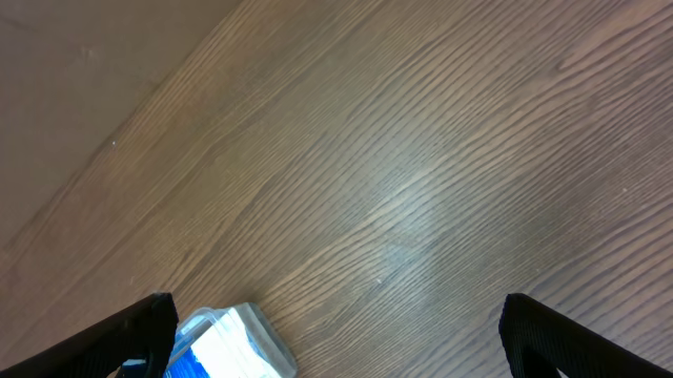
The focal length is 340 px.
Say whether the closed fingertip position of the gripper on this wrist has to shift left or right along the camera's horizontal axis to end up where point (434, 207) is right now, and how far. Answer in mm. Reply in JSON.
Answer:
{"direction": "right", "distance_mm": 117}

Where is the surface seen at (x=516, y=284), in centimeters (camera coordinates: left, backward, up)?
(-19.5, -36.0, -10.3)

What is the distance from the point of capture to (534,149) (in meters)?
0.37

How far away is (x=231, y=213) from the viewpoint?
48.2 cm

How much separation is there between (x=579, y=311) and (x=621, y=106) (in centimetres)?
21.2

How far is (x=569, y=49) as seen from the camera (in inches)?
14.27

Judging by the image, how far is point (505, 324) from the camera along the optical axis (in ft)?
0.30

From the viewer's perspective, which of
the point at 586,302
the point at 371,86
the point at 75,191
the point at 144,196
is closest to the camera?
the point at 586,302

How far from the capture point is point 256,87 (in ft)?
1.60

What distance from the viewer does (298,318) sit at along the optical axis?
436mm

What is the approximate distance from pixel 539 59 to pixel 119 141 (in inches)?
24.35

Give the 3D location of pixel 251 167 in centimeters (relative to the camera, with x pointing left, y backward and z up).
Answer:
(11.4, -47.7, 2.8)

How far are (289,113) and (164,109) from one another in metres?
0.22

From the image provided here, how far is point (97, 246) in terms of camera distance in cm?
56.1

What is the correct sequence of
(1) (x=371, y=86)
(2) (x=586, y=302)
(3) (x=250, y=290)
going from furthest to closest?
(3) (x=250, y=290)
(1) (x=371, y=86)
(2) (x=586, y=302)

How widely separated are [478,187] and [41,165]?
25.49 inches

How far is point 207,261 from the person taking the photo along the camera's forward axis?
48.8 centimetres

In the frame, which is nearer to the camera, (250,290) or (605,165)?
(605,165)

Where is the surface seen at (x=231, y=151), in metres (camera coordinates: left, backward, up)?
(0.146, -0.491, 0.052)

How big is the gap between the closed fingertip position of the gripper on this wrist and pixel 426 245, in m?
0.32

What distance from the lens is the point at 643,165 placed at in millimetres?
334

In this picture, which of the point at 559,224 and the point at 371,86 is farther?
the point at 371,86

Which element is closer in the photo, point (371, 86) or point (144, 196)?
point (371, 86)

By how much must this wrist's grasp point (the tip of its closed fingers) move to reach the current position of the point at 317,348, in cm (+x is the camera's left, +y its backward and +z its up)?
(2.0, -33.0, -16.6)

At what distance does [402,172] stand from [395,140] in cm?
4.1

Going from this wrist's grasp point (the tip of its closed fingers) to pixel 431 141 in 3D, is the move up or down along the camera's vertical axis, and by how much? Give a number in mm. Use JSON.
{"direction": "up", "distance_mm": 89}

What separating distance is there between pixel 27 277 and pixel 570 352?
0.82 m
